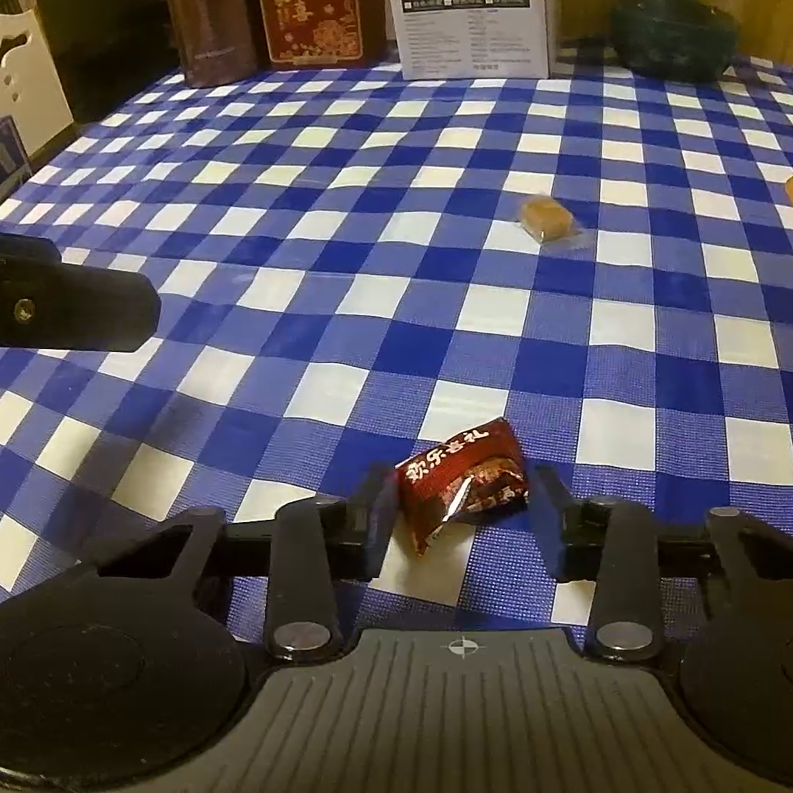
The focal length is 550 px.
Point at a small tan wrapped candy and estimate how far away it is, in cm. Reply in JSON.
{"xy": [545, 219], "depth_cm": 26.5}
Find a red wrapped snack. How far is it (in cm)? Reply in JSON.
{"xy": [464, 484], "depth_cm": 14.1}
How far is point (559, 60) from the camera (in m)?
0.473
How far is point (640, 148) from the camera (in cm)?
34.2
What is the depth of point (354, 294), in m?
0.251
